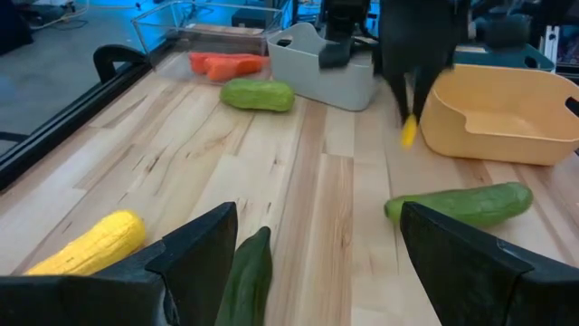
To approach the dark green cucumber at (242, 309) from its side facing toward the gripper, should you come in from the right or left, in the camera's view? right
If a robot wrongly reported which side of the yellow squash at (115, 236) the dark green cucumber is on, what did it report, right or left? left
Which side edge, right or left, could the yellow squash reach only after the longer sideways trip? right
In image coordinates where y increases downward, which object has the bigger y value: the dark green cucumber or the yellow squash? the dark green cucumber
